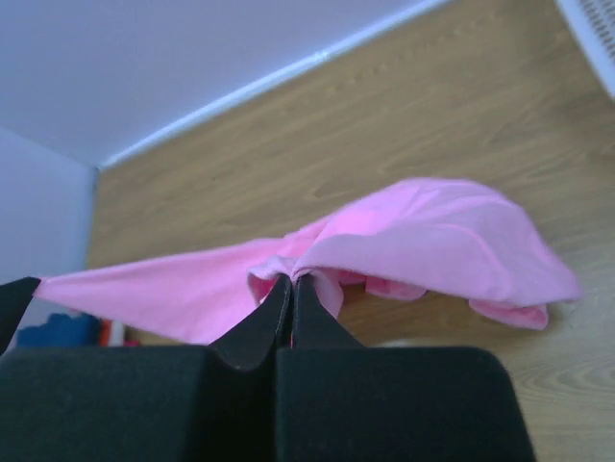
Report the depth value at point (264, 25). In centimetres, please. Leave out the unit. 58.9
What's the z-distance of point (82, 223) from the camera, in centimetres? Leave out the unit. 85.4
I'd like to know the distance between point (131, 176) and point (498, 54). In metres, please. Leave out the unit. 0.709
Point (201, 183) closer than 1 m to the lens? Yes
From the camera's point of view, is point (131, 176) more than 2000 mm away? No
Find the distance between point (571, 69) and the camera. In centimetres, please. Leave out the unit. 43.1
